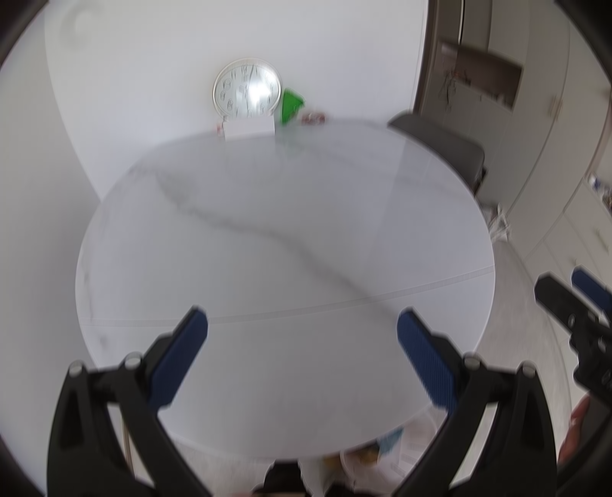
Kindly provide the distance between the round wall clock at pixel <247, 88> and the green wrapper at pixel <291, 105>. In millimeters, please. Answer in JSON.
{"estimate_mm": 173}
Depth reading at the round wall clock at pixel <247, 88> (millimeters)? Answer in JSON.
{"estimate_mm": 666}
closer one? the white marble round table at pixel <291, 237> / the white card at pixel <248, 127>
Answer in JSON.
{"estimate": "white marble round table"}
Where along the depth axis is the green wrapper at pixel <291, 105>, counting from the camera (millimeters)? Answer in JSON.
{"estimate_mm": 744}
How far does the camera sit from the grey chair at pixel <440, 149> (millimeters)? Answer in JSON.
{"estimate_mm": 747}
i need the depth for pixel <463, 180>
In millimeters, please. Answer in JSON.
{"estimate_mm": 701}
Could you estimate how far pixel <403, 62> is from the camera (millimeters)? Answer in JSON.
{"estimate_mm": 660}
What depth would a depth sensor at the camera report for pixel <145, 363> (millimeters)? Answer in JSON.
{"estimate_mm": 65}
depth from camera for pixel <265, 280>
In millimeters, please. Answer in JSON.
{"estimate_mm": 410}
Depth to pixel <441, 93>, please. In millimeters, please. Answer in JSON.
{"estimate_mm": 1659}
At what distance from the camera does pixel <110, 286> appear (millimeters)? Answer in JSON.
{"estimate_mm": 388}
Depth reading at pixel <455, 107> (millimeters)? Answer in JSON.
{"estimate_mm": 1570}
